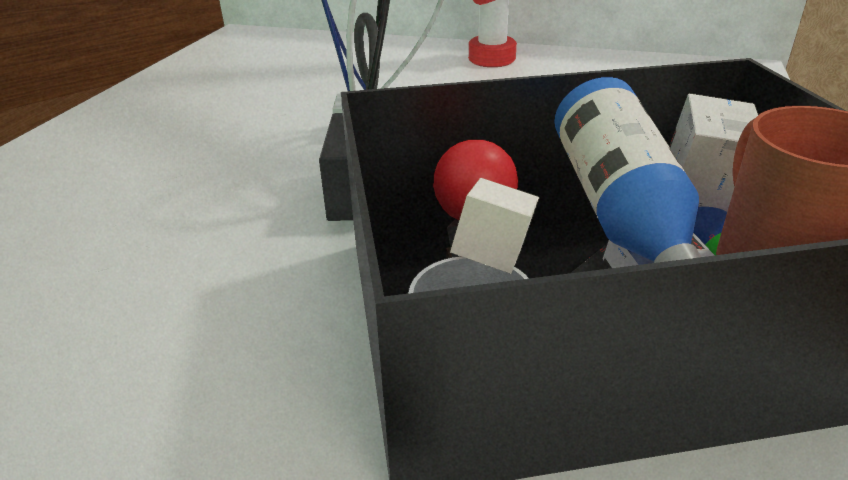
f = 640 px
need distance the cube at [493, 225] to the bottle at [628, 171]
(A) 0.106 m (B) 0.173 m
A

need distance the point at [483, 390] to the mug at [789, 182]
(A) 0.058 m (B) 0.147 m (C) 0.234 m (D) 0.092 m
C

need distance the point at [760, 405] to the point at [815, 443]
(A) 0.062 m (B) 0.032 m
A

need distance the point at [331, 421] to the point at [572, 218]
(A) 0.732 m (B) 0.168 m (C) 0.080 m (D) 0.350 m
D

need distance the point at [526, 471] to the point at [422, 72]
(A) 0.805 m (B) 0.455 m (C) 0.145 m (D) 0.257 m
A

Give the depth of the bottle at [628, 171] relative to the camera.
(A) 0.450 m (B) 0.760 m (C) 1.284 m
A

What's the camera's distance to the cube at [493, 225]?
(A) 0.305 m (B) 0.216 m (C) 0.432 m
C

